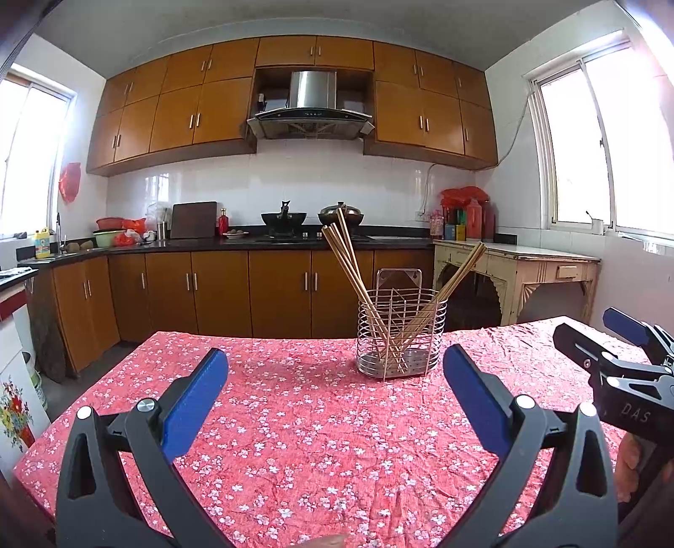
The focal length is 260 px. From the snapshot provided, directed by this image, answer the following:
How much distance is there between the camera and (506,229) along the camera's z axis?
5.846 feet

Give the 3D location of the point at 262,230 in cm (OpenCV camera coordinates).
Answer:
(-59.0, -34.6, 201.0)

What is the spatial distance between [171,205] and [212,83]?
3.542ft

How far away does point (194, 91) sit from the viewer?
4.543 ft

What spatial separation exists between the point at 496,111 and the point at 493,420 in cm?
254.2

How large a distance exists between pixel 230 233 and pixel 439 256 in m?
1.49

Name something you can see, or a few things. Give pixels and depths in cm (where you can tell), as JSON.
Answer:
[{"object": "red flowered cloth", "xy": [295, 422], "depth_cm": 28.8}, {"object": "cutting board", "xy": [194, 219], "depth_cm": 185.0}, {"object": "wire utensil basket", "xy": [402, 333]}, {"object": "cream side table", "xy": [522, 270], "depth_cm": 81.7}, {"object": "stove", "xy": [311, 235]}, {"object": "kitchen counter", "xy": [236, 245], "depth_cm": 145.8}]

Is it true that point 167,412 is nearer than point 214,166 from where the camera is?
Yes

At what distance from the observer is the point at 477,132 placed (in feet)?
5.58

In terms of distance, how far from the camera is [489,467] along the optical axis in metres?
0.19

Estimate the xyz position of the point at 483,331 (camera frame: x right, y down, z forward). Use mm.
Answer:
(370, 144, 569)

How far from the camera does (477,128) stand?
1.69m

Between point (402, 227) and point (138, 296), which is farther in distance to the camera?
point (402, 227)

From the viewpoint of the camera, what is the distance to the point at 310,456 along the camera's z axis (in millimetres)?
231

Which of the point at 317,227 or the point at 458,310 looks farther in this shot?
the point at 317,227

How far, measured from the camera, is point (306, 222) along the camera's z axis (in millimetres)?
2039

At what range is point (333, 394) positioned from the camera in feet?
1.16

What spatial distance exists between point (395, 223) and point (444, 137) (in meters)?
0.84
